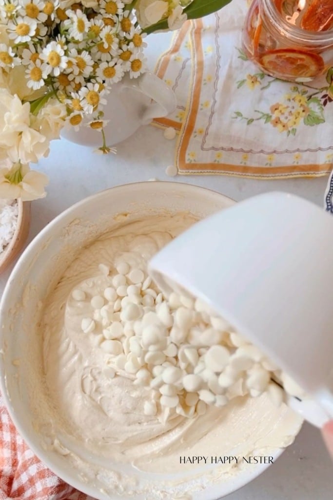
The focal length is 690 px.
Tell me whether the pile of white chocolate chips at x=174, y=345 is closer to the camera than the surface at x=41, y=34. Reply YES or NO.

NO

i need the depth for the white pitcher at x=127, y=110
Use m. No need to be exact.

approx. 0.61m

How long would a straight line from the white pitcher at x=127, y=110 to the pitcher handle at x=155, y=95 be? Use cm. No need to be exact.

approx. 6cm

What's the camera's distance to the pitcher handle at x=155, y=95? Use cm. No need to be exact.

approx. 56cm

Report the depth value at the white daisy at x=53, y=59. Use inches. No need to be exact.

approx. 19in

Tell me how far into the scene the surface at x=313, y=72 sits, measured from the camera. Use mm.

approx. 665mm

